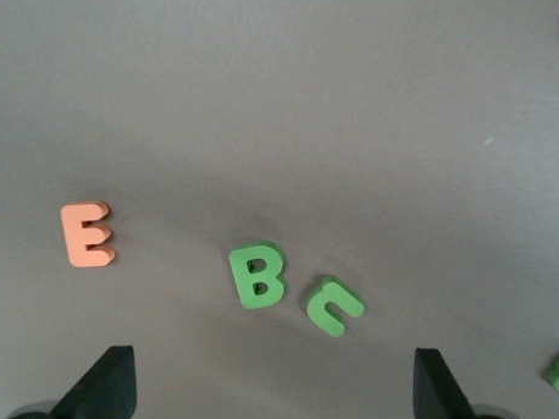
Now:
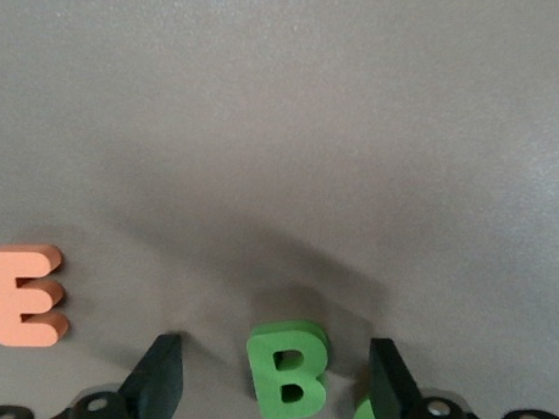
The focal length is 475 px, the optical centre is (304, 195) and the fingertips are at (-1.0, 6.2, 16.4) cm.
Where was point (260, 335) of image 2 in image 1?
[238, 250]
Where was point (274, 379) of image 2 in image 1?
[248, 279]
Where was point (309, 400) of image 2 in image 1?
[272, 292]
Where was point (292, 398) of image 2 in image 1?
[261, 292]
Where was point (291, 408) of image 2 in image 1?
[261, 299]
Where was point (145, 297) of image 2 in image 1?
[163, 231]
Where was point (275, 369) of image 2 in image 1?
[248, 272]
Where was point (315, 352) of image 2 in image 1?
[274, 260]
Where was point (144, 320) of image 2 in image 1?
[163, 247]
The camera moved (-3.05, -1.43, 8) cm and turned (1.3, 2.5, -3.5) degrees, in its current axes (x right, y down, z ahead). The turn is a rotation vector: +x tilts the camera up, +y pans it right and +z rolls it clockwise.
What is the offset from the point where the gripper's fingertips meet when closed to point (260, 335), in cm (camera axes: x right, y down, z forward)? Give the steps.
Same point in image 1: (238, 250)
Lens distortion: small
Corrected for the turn = (238, 250) rotated by (-1.3, -2.5, 3.5) degrees = (213, 257)
Parallax in y = 257 − 335 = -78 px
Pixels from centre = 257 − 195 = 62 px
Depth = (focal length × move down − pixels from centre × move ahead) ÷ parallax = (475 × (-1.43) − 62 × 8) ÷ (-78) = (-679.25 − 496) ÷ (-78) = -1175.25 ÷ (-78) = 15.1 cm
Right of the camera = (x − centre x) × depth ÷ focal length = (260 − 304) × 15.1 ÷ 475 = -1.4 cm
Down from the camera = (y − centre y) × depth ÷ focal length = (335 − 195) × 15.1 ÷ 475 = 4.5 cm
Offset = (right, down, depth) − fingertips = (-1.4, 4.5, 15.1) − (-1.0, 6.2, 16.4) = (-0.4, -1.7, -1.3) cm
Would closing now pinch that exact spot? no
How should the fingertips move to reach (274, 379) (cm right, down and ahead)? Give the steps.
Same point in image 1: (248, 279)
Lens distortion: small
Corrected for the turn = (248, 279) rotated by (-1.3, -2.5, 3.5) degrees = (221, 286)
Parallax in y = 286 − 379 = -93 px
Pixels from centre = 286 − 195 = 91 px
Depth = (focal length × move down − pixels from centre × move ahead) ÷ parallax = (475 × (-1.43) − 91 × 8) ÷ (-93) = (-679.25 − 728) ÷ (-93) = -1407.25 ÷ (-93) = 15.1 cm
Right of the camera = (x − centre x) × depth ÷ focal length = (274 − 304) × 15.1 ÷ 475 = -1.0 cm
Down from the camera = (y − centre y) × depth ÷ focal length = (379 − 195) × 15.1 ÷ 475 = 5.8 cm
Offset = (right, down, depth) − fingertips = (-1.0, 5.8, 15.1) − (-1.0, 6.2, 16.4) = (0.0, -0.4, -1.3) cm
Would closing now pinch that exact spot? yes
